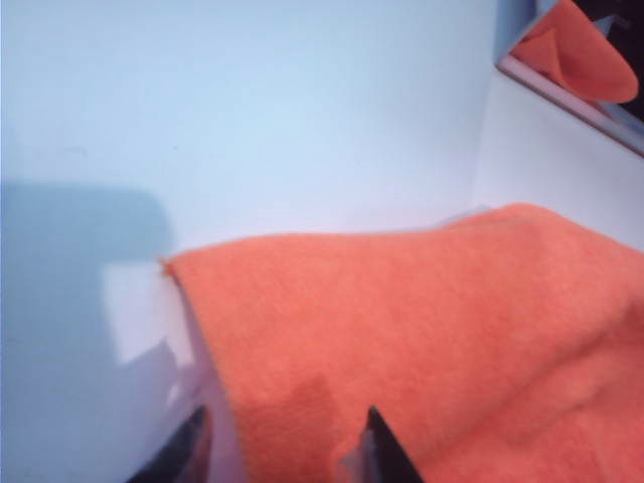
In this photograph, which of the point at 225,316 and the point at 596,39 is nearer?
the point at 225,316

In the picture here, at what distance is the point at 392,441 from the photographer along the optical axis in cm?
8.5

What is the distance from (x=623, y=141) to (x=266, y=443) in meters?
0.280

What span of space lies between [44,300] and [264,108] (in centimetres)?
10.3

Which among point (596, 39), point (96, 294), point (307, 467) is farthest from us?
point (596, 39)

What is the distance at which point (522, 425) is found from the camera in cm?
18.3

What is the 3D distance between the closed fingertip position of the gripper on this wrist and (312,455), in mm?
34

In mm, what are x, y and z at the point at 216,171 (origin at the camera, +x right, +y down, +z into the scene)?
(-42, -27, 170)

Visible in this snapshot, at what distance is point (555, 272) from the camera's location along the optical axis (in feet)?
0.563

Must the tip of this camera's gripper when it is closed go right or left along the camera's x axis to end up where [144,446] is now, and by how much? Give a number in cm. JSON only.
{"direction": "left", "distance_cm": 5.0}

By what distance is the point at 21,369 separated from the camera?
13.5 cm

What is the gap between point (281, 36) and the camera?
7.59 inches

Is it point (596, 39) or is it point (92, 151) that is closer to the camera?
point (92, 151)

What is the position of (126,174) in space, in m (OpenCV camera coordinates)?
(-0.070, -0.023, 0.156)

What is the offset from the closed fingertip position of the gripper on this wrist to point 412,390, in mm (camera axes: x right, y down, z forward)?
(34, 7, 43)

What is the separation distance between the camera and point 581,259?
17.9 centimetres

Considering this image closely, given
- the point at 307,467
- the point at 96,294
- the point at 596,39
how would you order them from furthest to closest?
1. the point at 596,39
2. the point at 96,294
3. the point at 307,467

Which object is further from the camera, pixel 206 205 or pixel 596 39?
pixel 596 39

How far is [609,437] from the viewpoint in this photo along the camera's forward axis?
215 millimetres

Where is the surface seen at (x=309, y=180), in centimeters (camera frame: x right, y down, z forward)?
(-0.9, -2.5, 18.6)

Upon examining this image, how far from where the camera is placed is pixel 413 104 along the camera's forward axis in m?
0.218

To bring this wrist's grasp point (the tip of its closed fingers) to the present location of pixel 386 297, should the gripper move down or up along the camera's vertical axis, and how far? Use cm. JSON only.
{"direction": "up", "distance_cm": 2.0}

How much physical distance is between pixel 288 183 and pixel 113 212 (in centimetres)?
6.4

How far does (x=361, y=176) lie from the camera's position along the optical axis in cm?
19.8

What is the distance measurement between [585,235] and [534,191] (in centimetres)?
6.0

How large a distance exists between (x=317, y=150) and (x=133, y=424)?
0.395 feet
